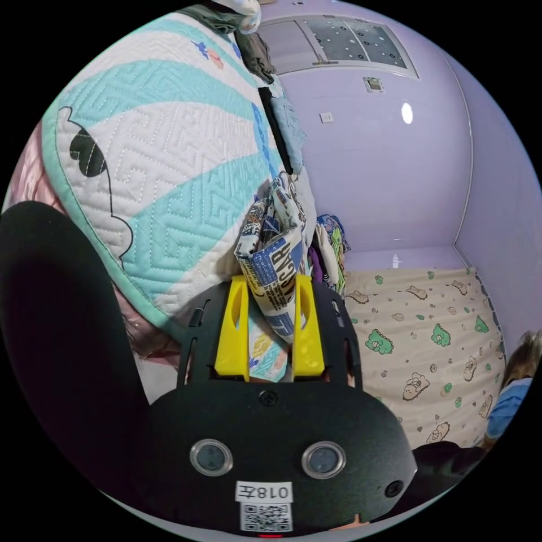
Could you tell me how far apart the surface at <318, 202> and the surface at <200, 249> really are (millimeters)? Just about 1973 mm.
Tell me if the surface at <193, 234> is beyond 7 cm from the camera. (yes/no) Yes.
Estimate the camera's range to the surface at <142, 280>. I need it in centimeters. That's 11.1 cm.
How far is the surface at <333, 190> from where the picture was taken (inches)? Maybe 65.1 in.
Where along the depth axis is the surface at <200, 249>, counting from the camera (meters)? The depth is 0.150 m.
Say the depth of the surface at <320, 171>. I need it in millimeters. Somewhere near 1517 mm.
